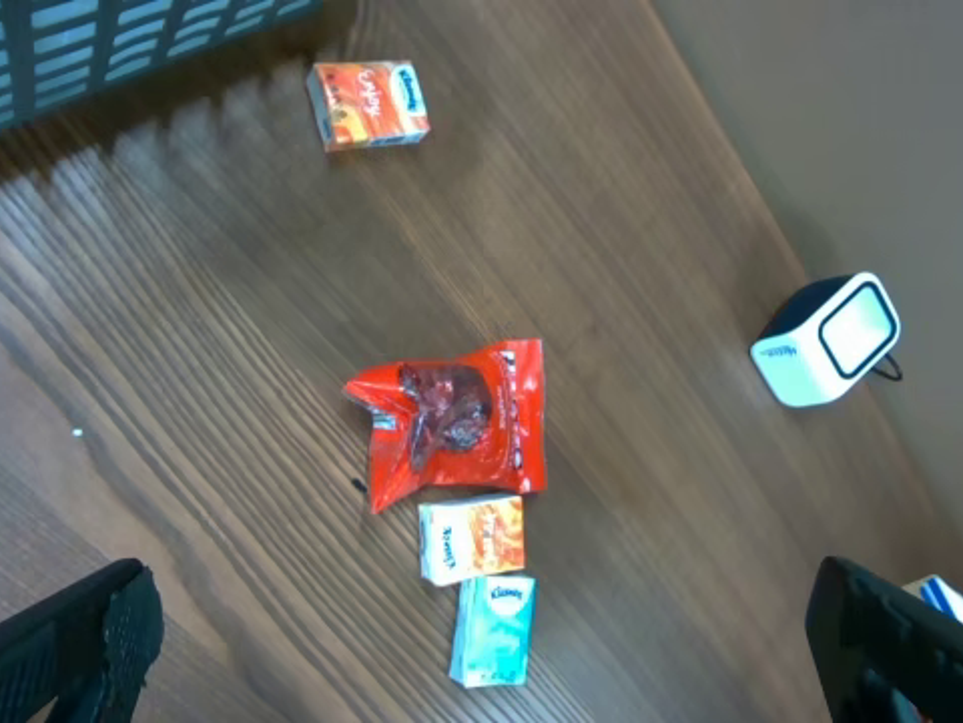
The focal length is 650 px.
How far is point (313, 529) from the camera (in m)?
0.418
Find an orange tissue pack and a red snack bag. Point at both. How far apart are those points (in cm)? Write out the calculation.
Orange tissue pack: pixel (366, 93), depth ~ 43.6 cm
Red snack bag: pixel (458, 410), depth ~ 42.6 cm
Gap in the image plane ~ 22.1 cm
Depth gap = 43.6 - 42.6 = 1.0 cm
Total distance = sqrt(gap in the image plane**2 + depth gap**2) = sqrt(22.1**2 + 1.0**2) = 22.1 cm
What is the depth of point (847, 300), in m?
0.619
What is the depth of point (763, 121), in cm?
66.0
